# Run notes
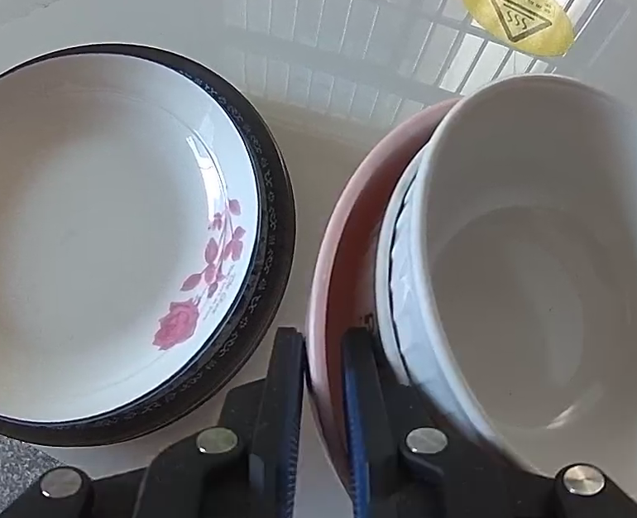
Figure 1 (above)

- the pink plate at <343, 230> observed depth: 13cm
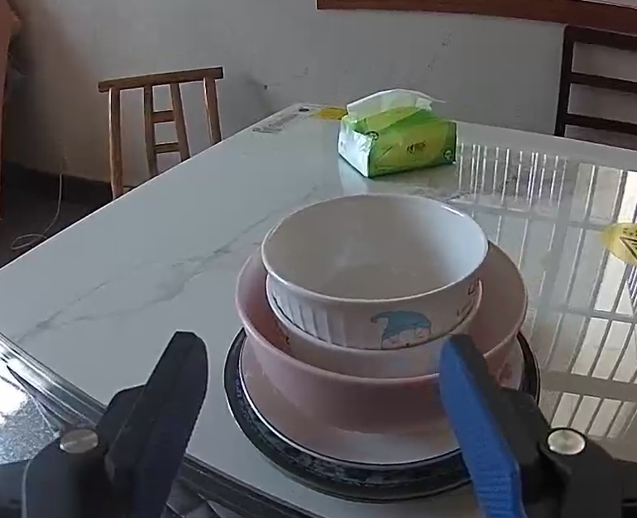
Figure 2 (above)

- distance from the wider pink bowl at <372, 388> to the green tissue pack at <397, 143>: 44cm
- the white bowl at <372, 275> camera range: 28cm
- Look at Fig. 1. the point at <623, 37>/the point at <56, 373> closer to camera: The point at <56, 373>
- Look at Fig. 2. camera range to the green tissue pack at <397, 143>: 59cm
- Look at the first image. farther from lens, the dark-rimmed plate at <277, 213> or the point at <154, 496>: The dark-rimmed plate at <277, 213>
